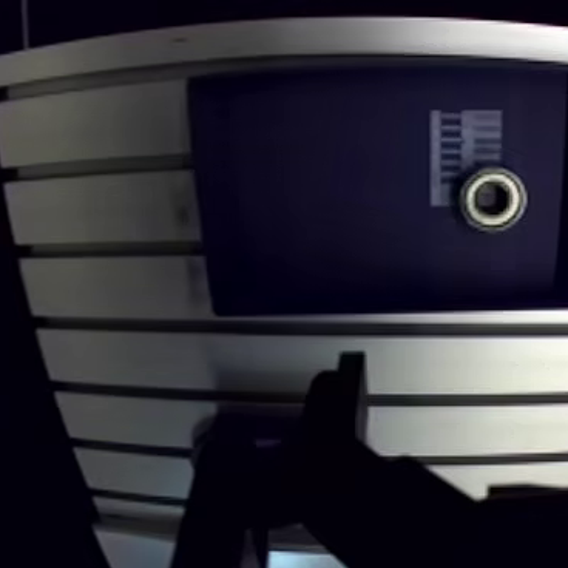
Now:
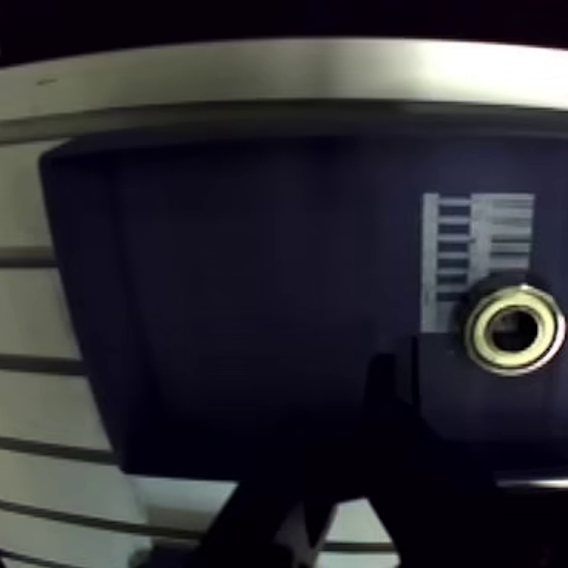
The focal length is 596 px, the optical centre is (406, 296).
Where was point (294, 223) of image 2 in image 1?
[348, 131]
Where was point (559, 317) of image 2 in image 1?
[522, 189]
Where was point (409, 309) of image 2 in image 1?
[422, 188]
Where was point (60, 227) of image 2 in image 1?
[198, 126]
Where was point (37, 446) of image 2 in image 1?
[132, 324]
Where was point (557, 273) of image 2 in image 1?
[519, 163]
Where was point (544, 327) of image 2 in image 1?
[512, 197]
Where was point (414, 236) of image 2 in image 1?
[424, 139]
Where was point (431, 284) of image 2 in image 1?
[437, 171]
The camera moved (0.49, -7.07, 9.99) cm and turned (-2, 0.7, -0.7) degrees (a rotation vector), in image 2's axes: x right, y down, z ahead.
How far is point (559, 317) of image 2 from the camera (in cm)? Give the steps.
Same point in image 1: (522, 189)
Lens distortion: small
Corrected for the turn = (522, 189) rotated by (2, -0.7, 0.7) degrees = (517, 169)
Disparity in y = 169 - 317 = -148 px
Pixels from centre = 169 - 296 = -127 px
Depth = (focal length × move down - pixels from centre × move ahead) / disparity = (596 × (-7.07) - (-127) × 9.99) / (-148) = (-4213.72 - (-1268.73)) / (-148) = -2944.99 / (-148) = 19.9 cm
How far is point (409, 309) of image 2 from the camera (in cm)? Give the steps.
Same point in image 1: (422, 188)
Lens distortion: small
Corrected for the turn = (422, 188) rotated by (2, -0.7, 0.7) degrees = (416, 167)
Disparity in y = 167 - 309 = -142 px
Pixels from centre = 167 - 296 = -129 px
Depth = (focal length × move down - pixels from centre × move ahead) / disparity = (596 × (-7.07) - (-129) × 9.99) / (-142) = (-4213.72 - (-1288.71)) / (-142) = -2925.01 / (-142) = 20.6 cm
